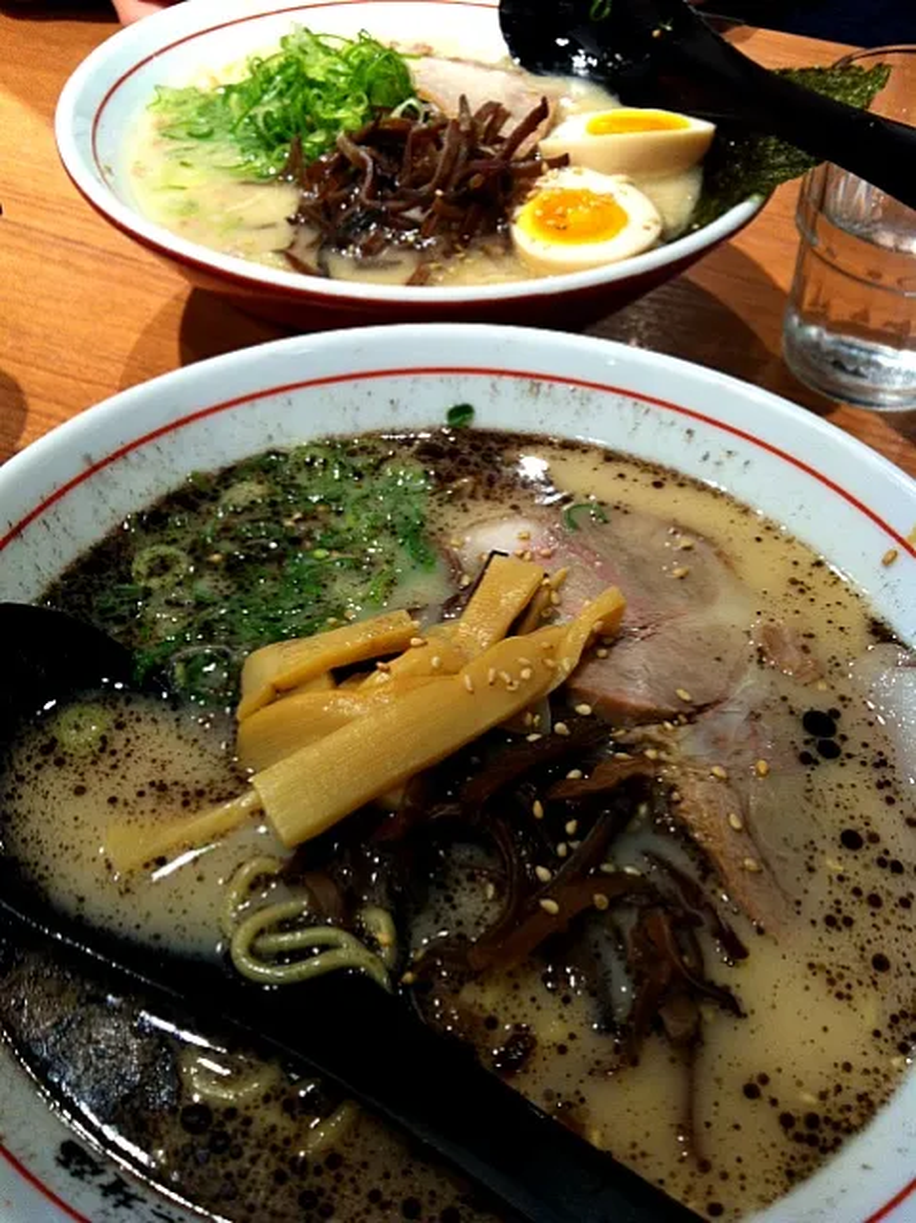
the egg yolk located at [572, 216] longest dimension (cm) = 3.4
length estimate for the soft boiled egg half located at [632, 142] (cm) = 5.5
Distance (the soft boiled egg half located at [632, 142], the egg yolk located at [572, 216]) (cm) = 4.4
